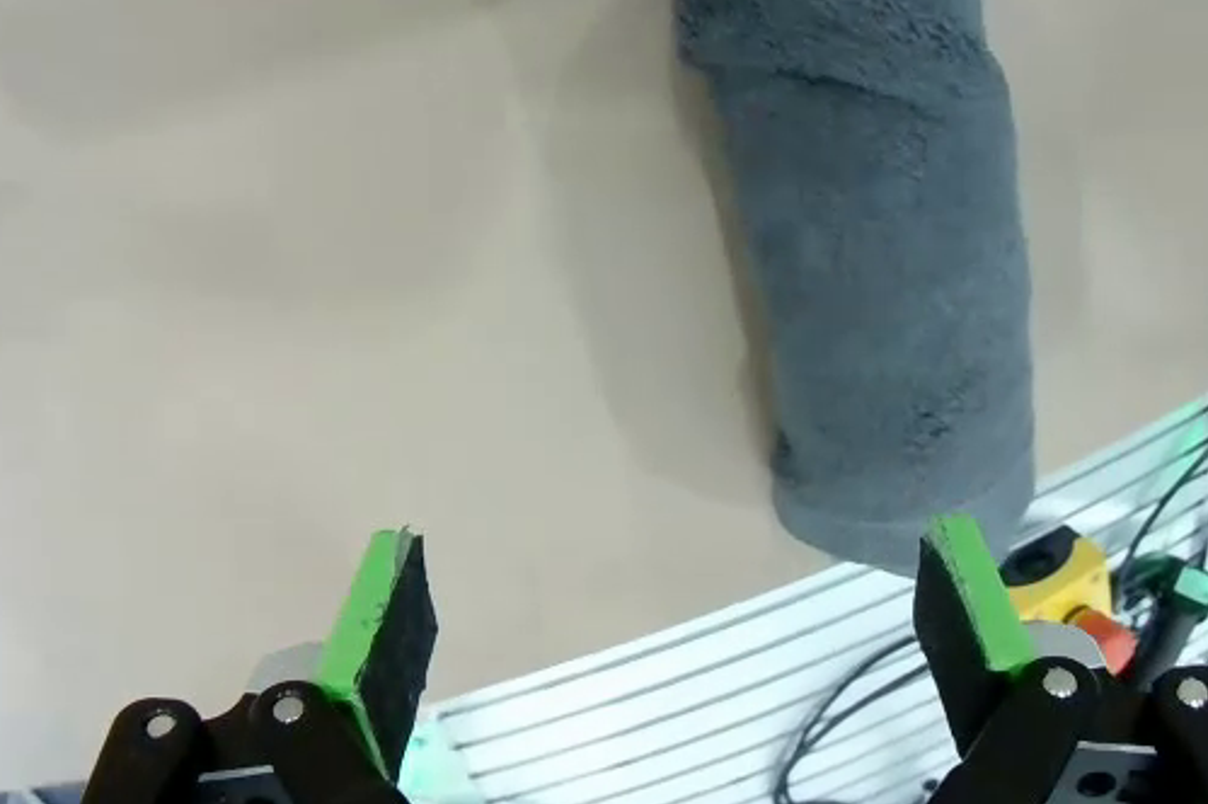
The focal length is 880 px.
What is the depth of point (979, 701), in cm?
10.5
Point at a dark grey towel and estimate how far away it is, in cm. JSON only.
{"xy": [831, 13], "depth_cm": 18.0}
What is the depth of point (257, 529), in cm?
25.5
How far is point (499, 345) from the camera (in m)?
0.257
